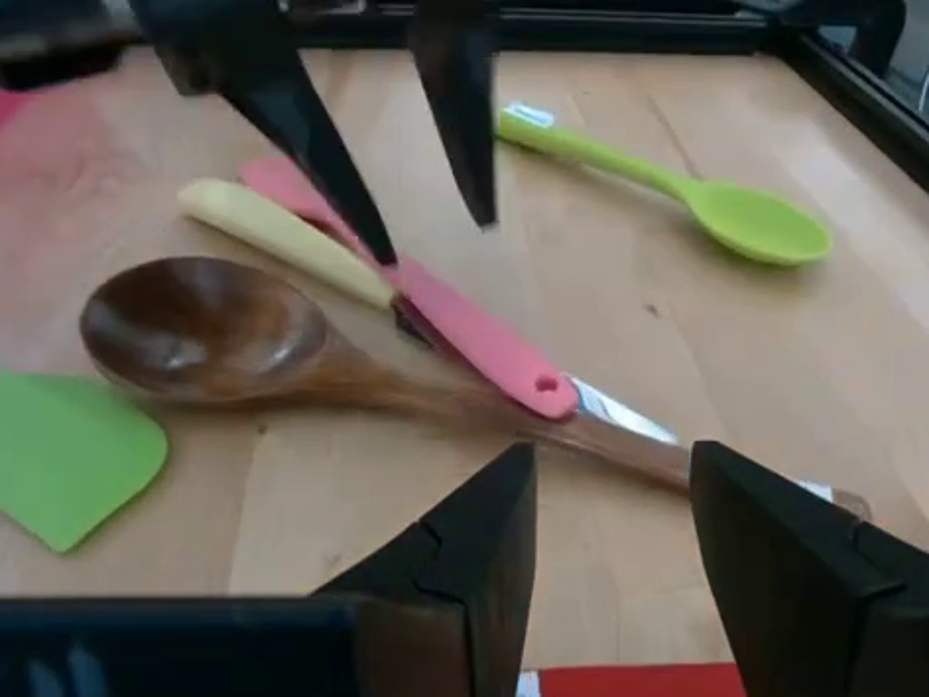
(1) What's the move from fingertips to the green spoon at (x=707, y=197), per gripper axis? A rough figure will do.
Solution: Right 6 centimetres / up 2 centimetres / forward 19 centimetres.
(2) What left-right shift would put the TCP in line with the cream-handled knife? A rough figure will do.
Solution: Left 11 centimetres.
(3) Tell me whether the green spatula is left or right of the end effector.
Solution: Left.
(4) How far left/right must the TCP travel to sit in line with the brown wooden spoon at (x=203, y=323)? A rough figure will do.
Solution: Left 12 centimetres.
